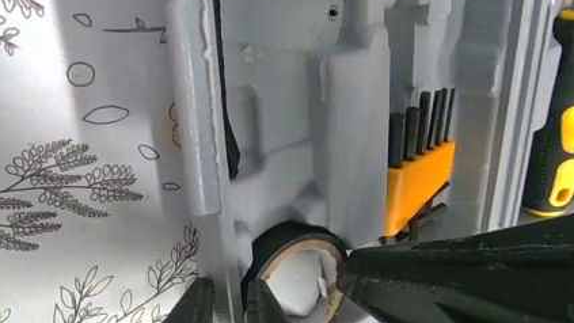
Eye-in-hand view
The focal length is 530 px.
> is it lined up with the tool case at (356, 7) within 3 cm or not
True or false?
false
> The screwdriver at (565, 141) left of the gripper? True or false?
false
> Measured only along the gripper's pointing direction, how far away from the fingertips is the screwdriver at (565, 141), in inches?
~3.4 in
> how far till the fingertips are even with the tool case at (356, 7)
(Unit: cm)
~4.9 cm
